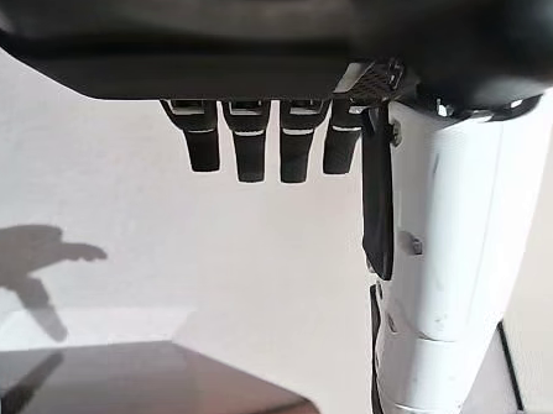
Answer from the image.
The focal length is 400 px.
- In this picture, how far from the camera is the spot at pixel (142, 234), in m?
- 0.597 m
- How far back from the lens is the spot at pixel (141, 230), in m?
- 0.596 m
- Need to know if the spot at pixel (15, 340) is further from the camera than the spot at pixel (132, 156). Return a boolean.
- False
- checking depth order, the spot at pixel (72, 200) or the spot at pixel (222, 234) nearer the camera?
- The spot at pixel (72, 200)
- please estimate depth for the spot at pixel (130, 318)
[m]
- 0.569 m
- How much is the distance from the spot at pixel (15, 340) to the spot at pixel (130, 318), in m?
- 0.137 m
